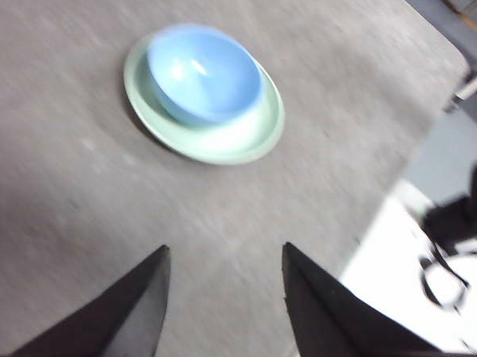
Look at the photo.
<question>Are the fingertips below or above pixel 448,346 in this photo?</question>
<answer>above</answer>
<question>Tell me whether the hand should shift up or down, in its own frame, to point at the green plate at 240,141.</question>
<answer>down</answer>
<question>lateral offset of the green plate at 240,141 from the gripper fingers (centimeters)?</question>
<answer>right: 1.5</answer>
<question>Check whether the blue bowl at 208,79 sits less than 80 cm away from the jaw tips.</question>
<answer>yes</answer>
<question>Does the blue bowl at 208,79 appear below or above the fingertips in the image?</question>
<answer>above</answer>
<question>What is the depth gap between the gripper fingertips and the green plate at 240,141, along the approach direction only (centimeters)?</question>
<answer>33.1</answer>
